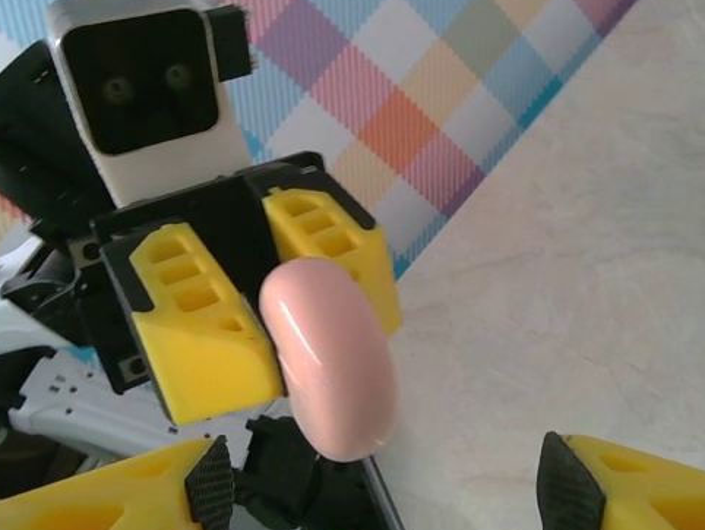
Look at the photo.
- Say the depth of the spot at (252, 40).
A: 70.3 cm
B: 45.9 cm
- A
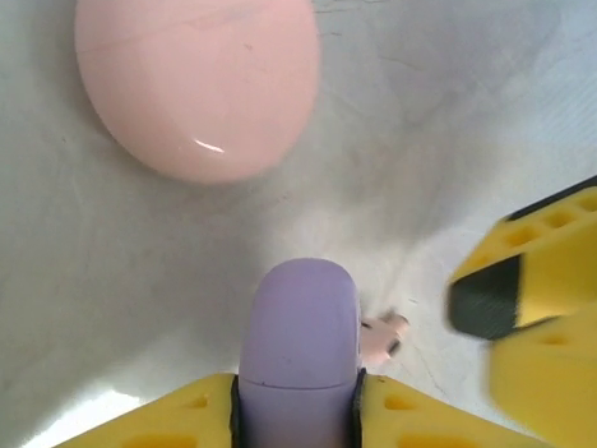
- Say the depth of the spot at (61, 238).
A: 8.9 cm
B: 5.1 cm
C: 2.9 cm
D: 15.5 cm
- A
